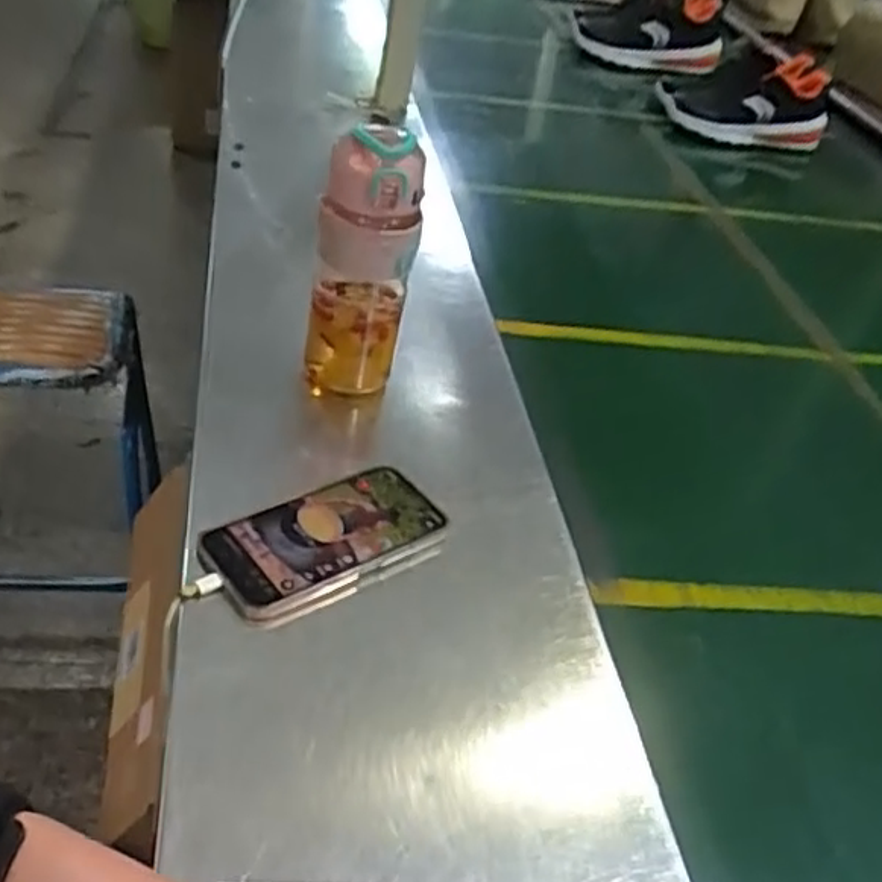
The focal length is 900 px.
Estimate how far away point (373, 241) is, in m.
0.670
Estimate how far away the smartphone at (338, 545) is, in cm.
60.4
